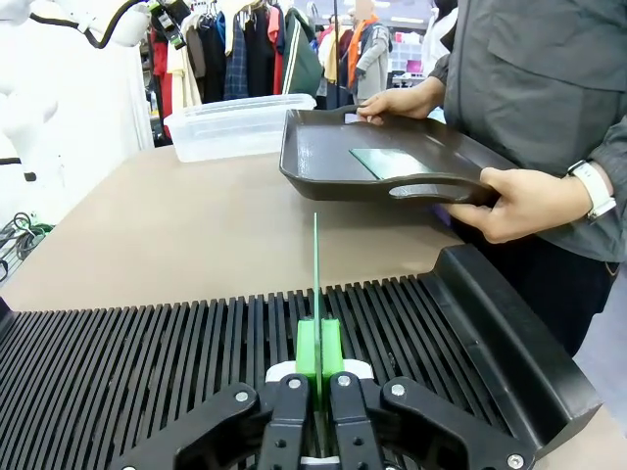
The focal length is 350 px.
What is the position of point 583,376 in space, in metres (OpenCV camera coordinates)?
(0.159, 0.078, 0.155)

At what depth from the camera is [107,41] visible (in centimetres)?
62.4

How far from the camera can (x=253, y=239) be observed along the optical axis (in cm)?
41.2

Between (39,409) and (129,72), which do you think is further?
(129,72)

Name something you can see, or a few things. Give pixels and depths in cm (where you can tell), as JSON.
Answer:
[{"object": "rack", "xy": [147, 352], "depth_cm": 22.9}, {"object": "shallow dark tray", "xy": [324, 165], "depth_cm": 43.9}, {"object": "PCB", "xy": [316, 264]}, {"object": "clear box", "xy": [235, 122]}]

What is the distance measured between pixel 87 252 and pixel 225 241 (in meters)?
0.199

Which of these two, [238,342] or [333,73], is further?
[333,73]

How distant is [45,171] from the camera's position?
2.334 feet

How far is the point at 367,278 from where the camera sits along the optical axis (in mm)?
328

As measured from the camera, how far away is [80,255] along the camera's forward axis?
0.400m

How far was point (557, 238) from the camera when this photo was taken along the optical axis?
1.220 feet

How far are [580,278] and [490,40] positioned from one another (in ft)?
1.136

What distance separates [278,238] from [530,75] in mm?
373

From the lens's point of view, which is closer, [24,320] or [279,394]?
[279,394]

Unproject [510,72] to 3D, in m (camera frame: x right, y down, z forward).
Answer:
(0.254, -0.221, 0.369)

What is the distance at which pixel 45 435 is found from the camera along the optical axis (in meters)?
0.154

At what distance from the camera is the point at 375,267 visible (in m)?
0.345

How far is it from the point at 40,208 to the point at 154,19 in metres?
0.555
